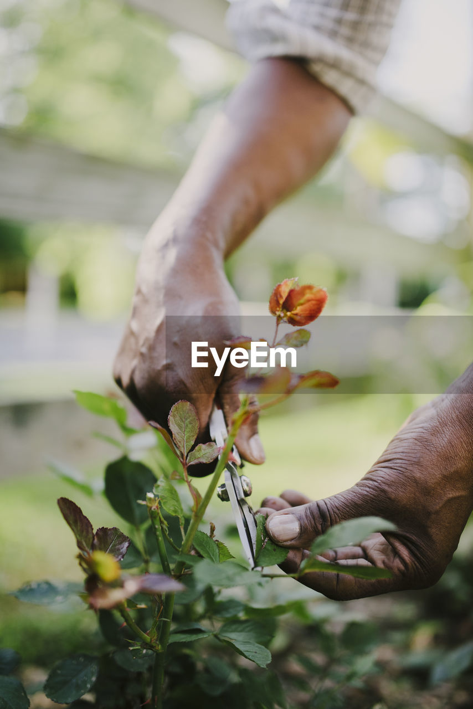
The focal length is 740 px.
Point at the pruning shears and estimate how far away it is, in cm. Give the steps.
Position in the image: (235, 489)
Edges: (214, 405), (255, 566)
Size in pixels = √((255 − 214)² + (566 − 405)²) = 166 px
True size ≈ 10.5 cm
Depth = focal length × true size ÷ size in pixels = 740 × 10.5 ÷ 166 = 46.8 cm
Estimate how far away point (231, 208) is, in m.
0.625
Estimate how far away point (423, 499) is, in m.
0.470
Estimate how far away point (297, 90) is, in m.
0.692
